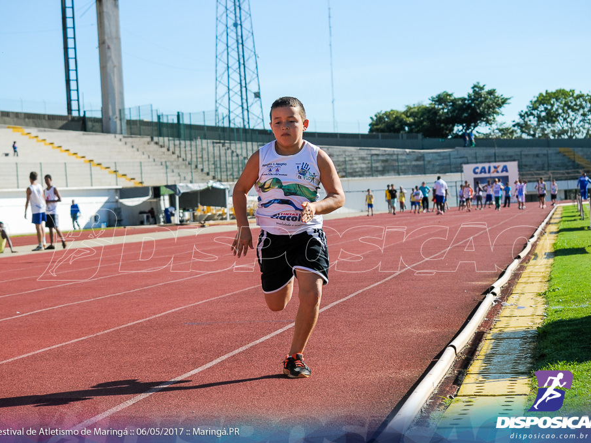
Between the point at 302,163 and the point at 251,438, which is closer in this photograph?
the point at 251,438

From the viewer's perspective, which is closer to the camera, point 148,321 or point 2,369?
point 2,369

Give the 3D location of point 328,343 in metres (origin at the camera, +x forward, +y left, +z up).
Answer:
(5.64, -0.28, -1.05)

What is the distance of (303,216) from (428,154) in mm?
60090

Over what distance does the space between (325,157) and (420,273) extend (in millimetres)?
6030

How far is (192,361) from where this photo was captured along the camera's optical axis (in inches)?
204

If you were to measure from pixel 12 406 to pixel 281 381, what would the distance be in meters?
1.73

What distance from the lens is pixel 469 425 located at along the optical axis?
3358 mm

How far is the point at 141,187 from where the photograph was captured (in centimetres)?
3737

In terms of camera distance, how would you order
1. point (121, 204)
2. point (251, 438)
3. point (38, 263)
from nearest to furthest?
1. point (251, 438)
2. point (38, 263)
3. point (121, 204)

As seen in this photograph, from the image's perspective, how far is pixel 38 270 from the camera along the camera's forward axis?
1353cm

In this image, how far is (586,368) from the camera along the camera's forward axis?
4.11m

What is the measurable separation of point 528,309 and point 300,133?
3.41m

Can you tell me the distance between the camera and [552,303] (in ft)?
21.8

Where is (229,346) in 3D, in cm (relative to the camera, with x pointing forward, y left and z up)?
(568, 57, -109)

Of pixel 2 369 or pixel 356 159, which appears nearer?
pixel 2 369

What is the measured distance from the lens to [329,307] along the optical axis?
24.8ft

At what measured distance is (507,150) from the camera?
67317mm

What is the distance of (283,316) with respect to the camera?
7065 millimetres

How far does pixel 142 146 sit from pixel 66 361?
147ft

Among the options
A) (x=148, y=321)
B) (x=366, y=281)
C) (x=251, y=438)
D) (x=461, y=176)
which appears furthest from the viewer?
(x=461, y=176)

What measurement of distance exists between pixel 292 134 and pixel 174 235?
71.0 feet

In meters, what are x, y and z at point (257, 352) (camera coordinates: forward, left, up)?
(5.45, 0.32, -1.09)
